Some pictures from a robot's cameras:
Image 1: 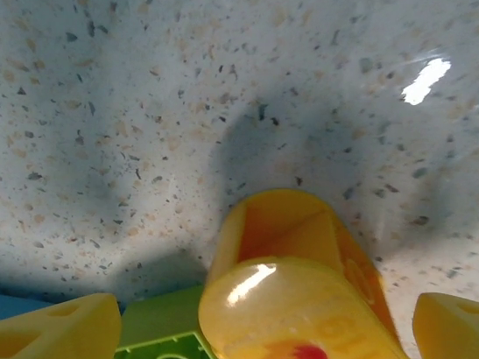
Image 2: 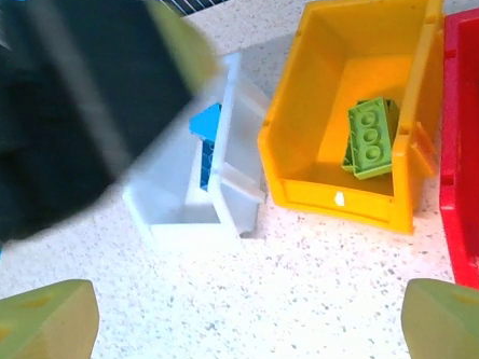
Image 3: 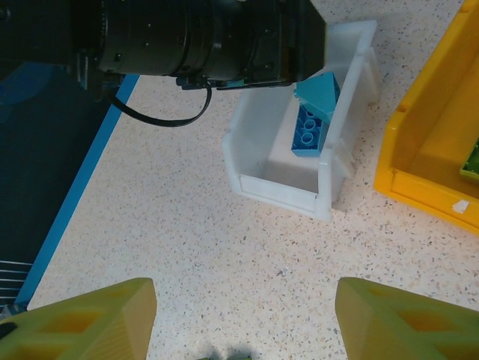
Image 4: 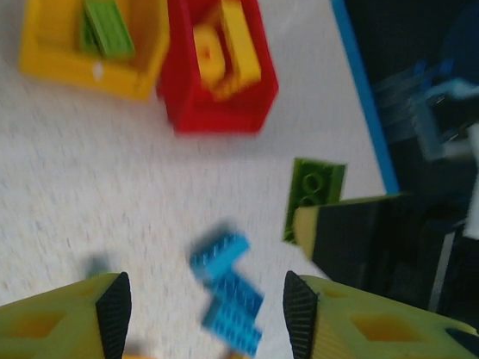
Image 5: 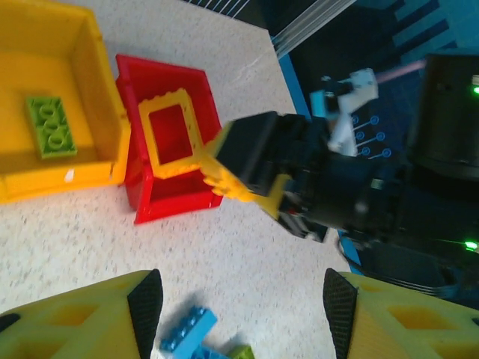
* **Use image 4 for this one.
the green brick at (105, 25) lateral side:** left
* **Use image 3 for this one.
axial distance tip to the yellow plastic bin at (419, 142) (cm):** 18.6
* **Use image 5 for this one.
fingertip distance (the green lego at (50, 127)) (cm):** 29.7
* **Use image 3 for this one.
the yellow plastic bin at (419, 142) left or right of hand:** right
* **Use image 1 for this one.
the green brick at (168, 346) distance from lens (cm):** 10.3
